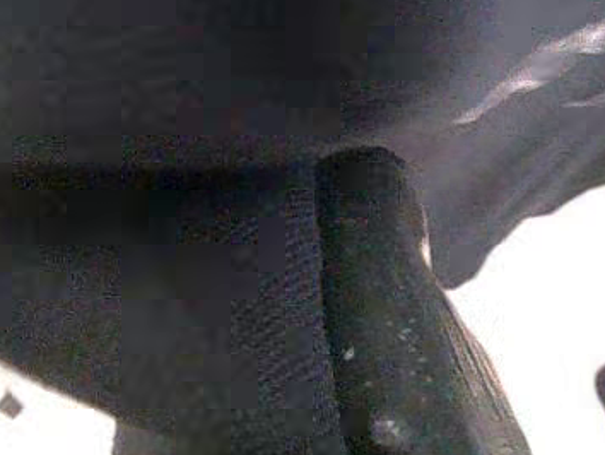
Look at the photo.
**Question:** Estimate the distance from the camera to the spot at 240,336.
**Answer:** That's 6.0 cm.

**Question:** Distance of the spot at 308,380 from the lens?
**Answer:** It's roughly 6.0 cm from the lens.

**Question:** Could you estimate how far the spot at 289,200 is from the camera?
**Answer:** Around 6.5 cm.

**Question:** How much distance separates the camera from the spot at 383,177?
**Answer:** Estimated at 7.0 cm.

